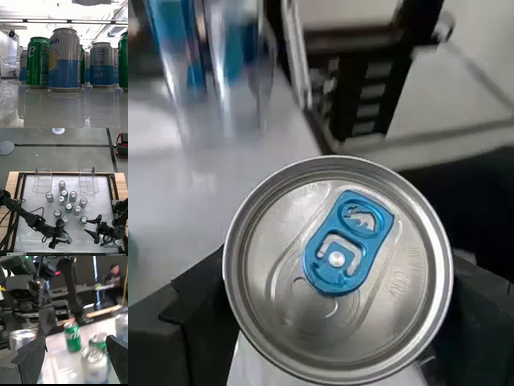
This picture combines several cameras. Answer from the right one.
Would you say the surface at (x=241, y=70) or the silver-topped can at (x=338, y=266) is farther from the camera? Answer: The surface at (x=241, y=70).
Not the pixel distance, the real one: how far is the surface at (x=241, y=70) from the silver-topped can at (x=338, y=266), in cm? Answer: About 35cm.
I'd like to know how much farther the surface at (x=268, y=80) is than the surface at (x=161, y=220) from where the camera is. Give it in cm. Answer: About 7cm.
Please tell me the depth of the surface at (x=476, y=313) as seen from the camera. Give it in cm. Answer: About 7cm.
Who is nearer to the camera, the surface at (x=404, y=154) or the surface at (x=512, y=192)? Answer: The surface at (x=512, y=192).
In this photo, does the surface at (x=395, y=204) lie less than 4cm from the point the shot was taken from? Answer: Nope.
